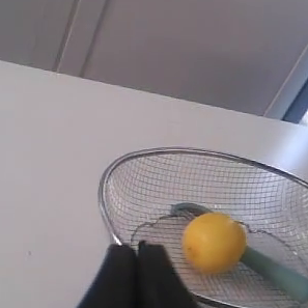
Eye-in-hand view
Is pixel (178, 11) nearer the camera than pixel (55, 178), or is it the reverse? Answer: Pixel (55, 178).
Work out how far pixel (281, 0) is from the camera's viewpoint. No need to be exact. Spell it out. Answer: One hundred nine centimetres.
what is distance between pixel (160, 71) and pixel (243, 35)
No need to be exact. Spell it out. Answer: Twenty centimetres.
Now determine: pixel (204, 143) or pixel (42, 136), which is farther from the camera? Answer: Pixel (204, 143).
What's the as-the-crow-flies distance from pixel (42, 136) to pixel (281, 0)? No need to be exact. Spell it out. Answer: Seventy-one centimetres.
